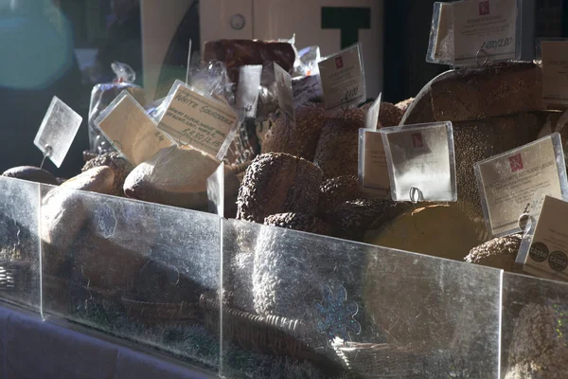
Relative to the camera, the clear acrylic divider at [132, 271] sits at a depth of 1767 mm.
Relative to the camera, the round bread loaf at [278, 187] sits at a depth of 1775 mm.
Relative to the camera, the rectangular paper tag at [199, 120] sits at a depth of 2105 mm.
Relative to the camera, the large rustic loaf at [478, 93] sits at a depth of 1765 mm.
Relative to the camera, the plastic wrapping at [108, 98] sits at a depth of 2493 mm.
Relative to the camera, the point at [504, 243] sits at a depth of 1517 mm.
